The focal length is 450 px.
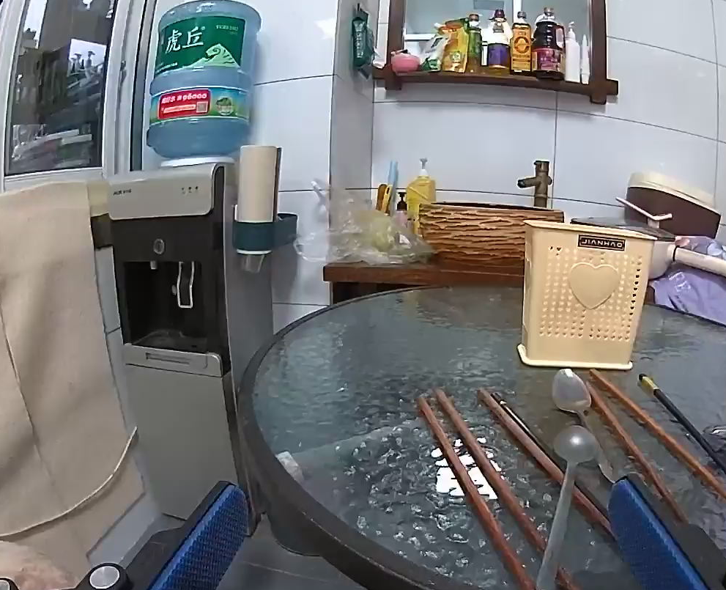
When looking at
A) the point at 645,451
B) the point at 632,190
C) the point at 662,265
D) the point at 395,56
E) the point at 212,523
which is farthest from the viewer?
the point at 395,56

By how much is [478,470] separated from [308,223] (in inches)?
36.87

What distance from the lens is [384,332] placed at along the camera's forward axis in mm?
599

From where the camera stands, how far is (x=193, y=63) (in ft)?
2.864

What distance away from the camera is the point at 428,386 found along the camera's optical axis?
0.428 meters

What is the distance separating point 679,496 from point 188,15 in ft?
3.883

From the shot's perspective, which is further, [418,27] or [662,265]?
[418,27]

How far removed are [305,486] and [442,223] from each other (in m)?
0.877

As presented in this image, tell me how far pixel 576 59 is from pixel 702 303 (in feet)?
2.748

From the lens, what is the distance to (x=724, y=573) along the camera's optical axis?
50 mm

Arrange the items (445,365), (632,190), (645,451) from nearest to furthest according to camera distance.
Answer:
(645,451) < (445,365) < (632,190)

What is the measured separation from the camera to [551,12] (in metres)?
1.134

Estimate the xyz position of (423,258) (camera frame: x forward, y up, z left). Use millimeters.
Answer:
(1124, 93, -151)

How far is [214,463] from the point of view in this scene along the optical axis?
1.042 meters

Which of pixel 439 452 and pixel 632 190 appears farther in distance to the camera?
pixel 632 190

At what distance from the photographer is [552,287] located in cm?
44.4

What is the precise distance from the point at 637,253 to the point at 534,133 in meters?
1.057

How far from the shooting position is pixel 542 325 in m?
0.458

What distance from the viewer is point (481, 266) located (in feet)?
3.464

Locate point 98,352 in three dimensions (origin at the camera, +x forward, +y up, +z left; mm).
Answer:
(967, -117, 659)

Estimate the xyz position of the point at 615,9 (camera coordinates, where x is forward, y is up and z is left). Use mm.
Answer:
(1131, 1021, -794)

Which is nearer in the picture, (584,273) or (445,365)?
(584,273)

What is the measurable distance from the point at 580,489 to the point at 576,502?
14mm
